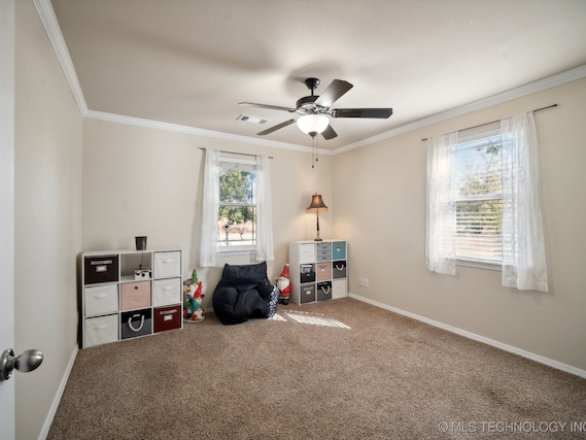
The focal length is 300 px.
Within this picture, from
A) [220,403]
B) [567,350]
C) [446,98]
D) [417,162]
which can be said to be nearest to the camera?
[220,403]

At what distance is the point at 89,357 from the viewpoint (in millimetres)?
2850

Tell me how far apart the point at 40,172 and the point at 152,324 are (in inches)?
86.2

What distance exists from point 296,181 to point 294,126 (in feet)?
3.95

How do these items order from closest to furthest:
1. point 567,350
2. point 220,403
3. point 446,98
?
point 220,403
point 567,350
point 446,98

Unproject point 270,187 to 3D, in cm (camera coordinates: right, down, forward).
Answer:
(-35, -52, 470)

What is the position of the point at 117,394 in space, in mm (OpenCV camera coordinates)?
(-1305, 1298, 2257)

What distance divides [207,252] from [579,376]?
3.98 m

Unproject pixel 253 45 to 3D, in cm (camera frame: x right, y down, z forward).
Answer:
(-29, -128, 221)

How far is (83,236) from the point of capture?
348 cm

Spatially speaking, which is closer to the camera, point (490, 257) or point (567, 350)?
point (567, 350)

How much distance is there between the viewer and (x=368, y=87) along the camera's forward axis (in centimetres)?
286

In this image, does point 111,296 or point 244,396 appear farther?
point 111,296

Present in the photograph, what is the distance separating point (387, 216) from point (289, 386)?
2765 millimetres

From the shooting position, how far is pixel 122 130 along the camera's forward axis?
368 cm

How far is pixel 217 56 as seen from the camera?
7.71ft

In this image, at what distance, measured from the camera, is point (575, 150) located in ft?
8.25

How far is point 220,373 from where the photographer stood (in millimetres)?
2543

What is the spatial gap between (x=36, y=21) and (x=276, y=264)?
381 cm

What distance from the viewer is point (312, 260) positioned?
15.4ft

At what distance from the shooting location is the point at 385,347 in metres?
3.03

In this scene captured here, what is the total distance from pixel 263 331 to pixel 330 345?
0.83 meters

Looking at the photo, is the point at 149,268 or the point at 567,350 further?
the point at 149,268
